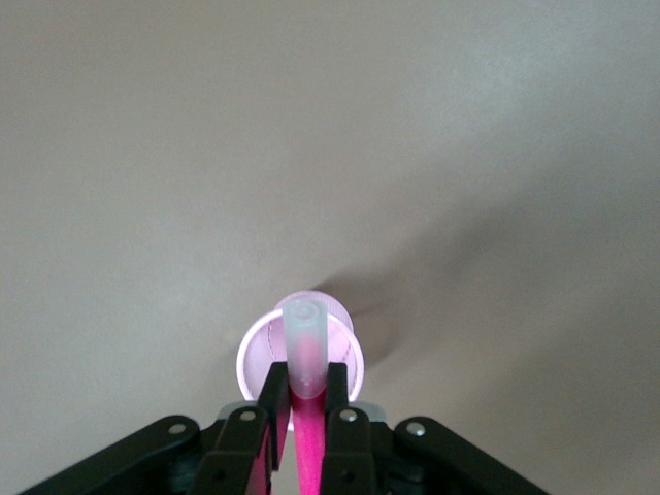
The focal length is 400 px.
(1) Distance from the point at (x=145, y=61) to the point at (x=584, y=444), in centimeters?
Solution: 54.8
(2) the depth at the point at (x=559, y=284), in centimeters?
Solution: 37.1
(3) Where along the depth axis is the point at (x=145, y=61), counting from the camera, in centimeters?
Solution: 36.8
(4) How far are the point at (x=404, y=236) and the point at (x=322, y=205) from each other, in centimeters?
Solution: 8.2
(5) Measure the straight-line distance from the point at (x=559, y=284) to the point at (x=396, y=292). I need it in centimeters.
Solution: 15.3
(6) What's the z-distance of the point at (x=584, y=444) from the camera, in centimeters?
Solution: 37.6
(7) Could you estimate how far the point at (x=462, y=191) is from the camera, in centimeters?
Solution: 36.9
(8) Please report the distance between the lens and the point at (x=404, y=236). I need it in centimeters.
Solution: 37.2
